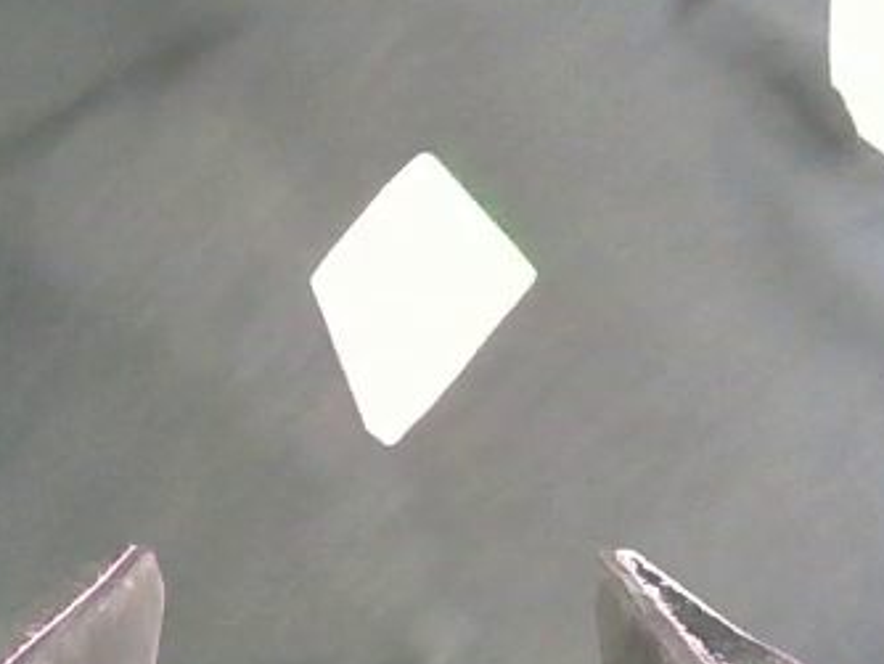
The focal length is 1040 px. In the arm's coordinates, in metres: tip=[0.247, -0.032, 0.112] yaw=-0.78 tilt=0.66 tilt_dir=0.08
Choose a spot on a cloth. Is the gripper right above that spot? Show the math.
Cloth: pixel (9, 72)
Spot straight below the gripper: (177, 360)
Error right in the image ≈ -0.029 m
Error up in the image ≈ 0.063 m
Image right, in the arm's axes = (cos(yaw), sin(yaw)) = (cos(-0.78), sin(-0.78)) = (0.711, -0.703)
Image up, in the arm's axes = (-sin(yaw), cos(yaw)) = (0.703, 0.711)
Move = error right × image right + error up × image up = -0.029 × (0.711, -0.703) + 0.063 × (0.703, 0.711) = (0.024, 0.065) m
Goal = tip + move = (0.247, -0.032) + (0.024, 0.065) = (0.271, 0.033) m
Distance to move = √(0.024² + 0.065²) = 0.069 m
Lined up (within 0.02 m)? 0.069 ≥ 0.02, so no
